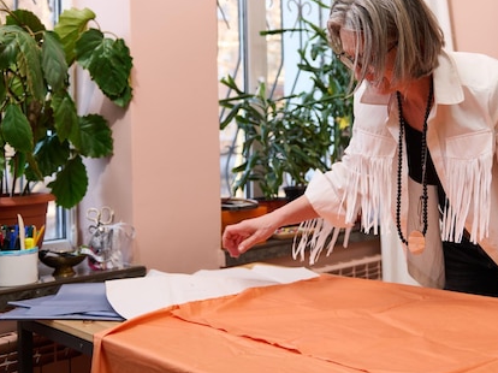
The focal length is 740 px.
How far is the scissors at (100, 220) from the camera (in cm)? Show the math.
Opposite edges: (86, 218), (115, 218)
Real span across the line of sight ≈ 8.6 cm
Span in pixels = 115 - 86 = 29 px
Distance from the camera = focal length × real span / span in pixels = 740 × 8.6 / 29 = 219.4 cm
